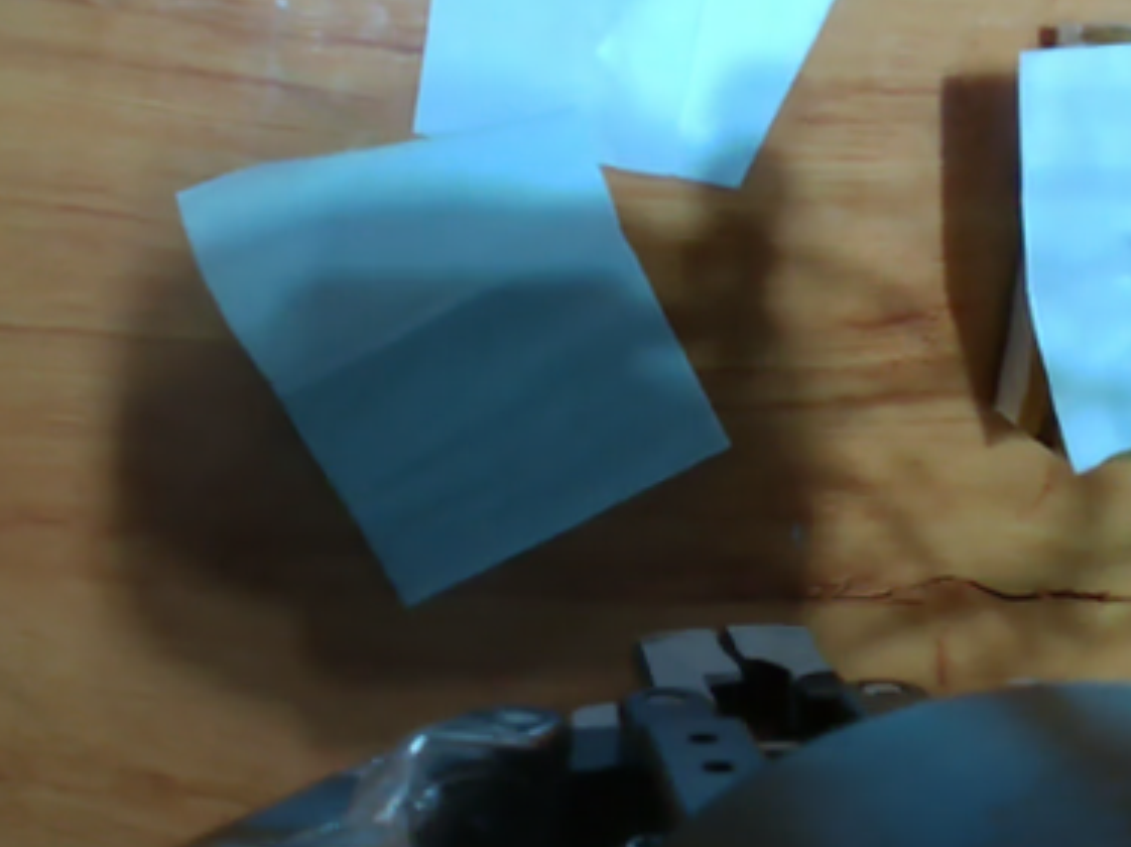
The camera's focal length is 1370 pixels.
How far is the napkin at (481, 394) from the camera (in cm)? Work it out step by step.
Real span ≈ 13.5 cm
Edges: (372, 151), (546, 540)
Span in the image = √((546 - 372)² + (540 - 151)²) = 426 px
Distance = focal length × real span / span in the image = 1370 × 13.5 / 426 = 43.4 cm
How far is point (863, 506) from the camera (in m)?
0.44
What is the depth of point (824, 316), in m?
0.42
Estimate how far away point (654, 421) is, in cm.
42.8
